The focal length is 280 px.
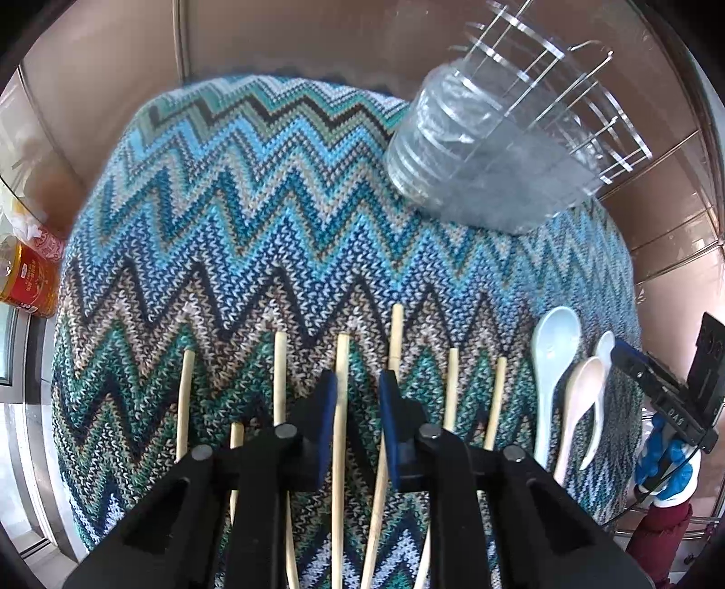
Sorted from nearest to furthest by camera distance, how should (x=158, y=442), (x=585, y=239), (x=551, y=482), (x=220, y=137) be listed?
(x=551, y=482)
(x=158, y=442)
(x=220, y=137)
(x=585, y=239)

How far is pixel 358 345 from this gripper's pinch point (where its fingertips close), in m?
0.016

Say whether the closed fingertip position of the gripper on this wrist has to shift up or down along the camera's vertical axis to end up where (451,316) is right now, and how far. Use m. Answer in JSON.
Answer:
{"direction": "up", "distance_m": 0.028}

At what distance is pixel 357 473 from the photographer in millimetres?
121

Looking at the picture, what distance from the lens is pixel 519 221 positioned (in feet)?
0.554

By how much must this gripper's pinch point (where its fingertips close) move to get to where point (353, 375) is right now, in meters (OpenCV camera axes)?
(-0.002, 0.000, 0.003)

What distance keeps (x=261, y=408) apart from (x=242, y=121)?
18.6 cm

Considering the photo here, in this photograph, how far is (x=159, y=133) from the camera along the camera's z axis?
0.130m

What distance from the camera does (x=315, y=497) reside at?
0.369 ft

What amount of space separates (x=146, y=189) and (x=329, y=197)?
11.5cm

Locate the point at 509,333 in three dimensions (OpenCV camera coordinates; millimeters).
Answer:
(100, 19, 166)

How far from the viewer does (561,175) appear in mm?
113

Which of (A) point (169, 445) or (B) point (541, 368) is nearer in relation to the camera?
(A) point (169, 445)

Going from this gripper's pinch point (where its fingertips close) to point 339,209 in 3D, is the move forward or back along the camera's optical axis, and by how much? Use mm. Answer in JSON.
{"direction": "forward", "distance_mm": 23}

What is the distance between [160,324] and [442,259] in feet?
0.532

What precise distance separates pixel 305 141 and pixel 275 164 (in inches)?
1.17

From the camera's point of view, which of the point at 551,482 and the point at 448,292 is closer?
the point at 551,482

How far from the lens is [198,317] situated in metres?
0.118

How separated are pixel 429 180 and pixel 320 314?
0.096m

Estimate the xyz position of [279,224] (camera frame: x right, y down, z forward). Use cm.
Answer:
(-4.3, -4.4, 14.2)

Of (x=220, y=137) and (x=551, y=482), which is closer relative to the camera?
(x=551, y=482)

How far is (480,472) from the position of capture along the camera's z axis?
6.5 cm

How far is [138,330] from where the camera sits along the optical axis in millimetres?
106

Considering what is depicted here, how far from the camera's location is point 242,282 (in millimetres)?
128

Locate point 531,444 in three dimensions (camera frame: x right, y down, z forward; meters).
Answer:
(0.121, 0.098, 0.151)

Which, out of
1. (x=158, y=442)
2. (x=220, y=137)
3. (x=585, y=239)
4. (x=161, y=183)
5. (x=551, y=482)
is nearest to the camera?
(x=551, y=482)

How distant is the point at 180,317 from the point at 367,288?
9.7 centimetres
